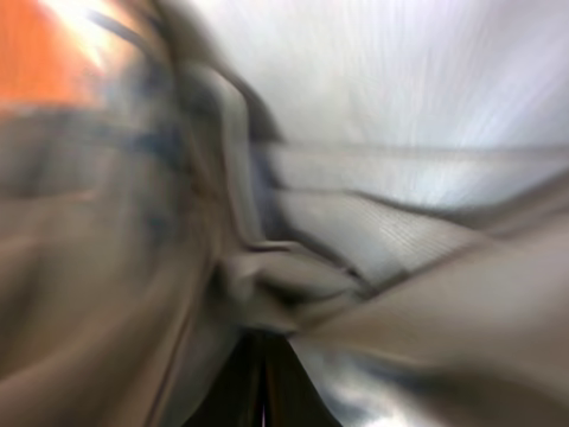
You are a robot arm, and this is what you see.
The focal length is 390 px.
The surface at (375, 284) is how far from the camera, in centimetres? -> Estimated at 12.3 cm.
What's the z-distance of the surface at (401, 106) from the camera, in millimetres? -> The depth is 104 mm.
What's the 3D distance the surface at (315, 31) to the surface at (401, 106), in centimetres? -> Roughly 3.2 cm.
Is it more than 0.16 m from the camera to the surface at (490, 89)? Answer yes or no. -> no
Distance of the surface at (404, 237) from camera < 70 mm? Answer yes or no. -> no
